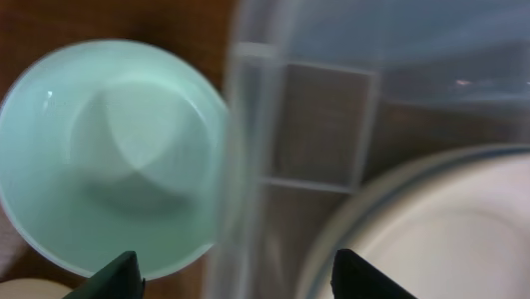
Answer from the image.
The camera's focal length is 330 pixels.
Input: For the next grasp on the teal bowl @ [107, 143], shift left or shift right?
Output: left
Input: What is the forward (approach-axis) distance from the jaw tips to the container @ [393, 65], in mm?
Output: ~135 millimetres
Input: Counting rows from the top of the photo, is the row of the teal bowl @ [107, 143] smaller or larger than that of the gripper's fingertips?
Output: smaller
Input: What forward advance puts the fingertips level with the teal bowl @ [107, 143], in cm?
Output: ~11.6 centimetres
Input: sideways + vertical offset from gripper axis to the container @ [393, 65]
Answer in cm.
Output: 9.6 centimetres to the right; 3.2 centimetres up
